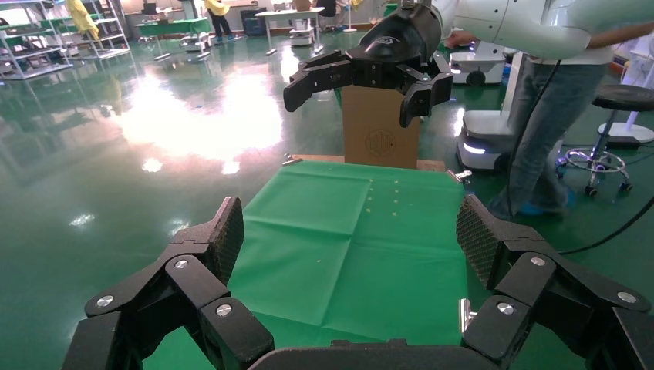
Question: If I'm looking through this camera, how far away is point (338, 173) in mm? Don't use digits.
Answer: one thousand forty-seven millimetres

Question: Which is closest to the camera between point (445, 182) and point (446, 216)?
Answer: point (446, 216)

Question: Find the distance between point (371, 314) and point (595, 263). [mm] Don't use digits.
Answer: one thousand five hundred twenty-one millimetres

Question: So how far away from us is point (371, 314) in this picture in mm? Don't use digits.
Answer: six hundred forty millimetres

Question: Could you check which is nearer to the camera, point (335, 328) or point (566, 110)?
Answer: point (335, 328)

Question: Need depth of point (595, 263) from the camera. [mm] Don't use digits.
Answer: one thousand five hundred eighty millimetres

Question: I need the actual distance from point (566, 110) to point (446, 216), not the on-screen one. [mm] Don't use digits.
Answer: nine hundred six millimetres

